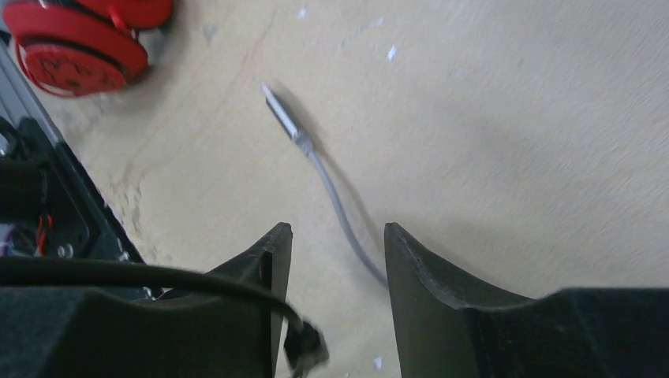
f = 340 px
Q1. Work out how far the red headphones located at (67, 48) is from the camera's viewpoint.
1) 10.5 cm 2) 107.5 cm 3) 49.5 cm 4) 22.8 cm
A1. 4) 22.8 cm

